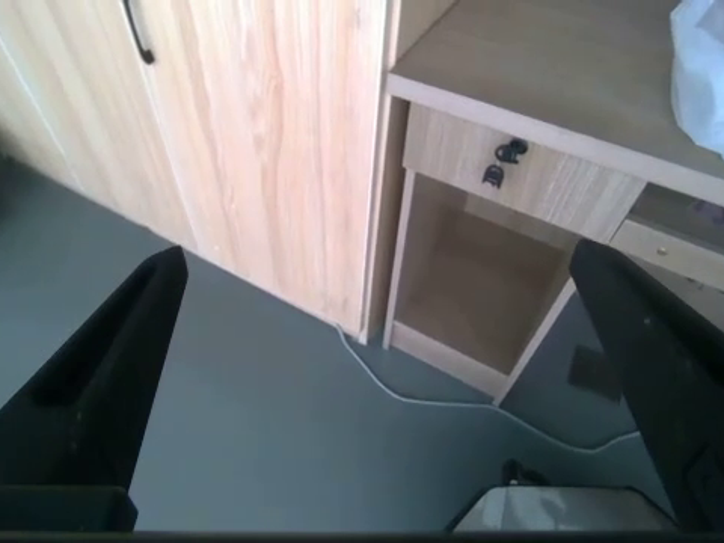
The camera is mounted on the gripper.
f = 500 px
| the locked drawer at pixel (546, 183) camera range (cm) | 63 |
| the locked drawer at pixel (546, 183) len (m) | 0.29 |
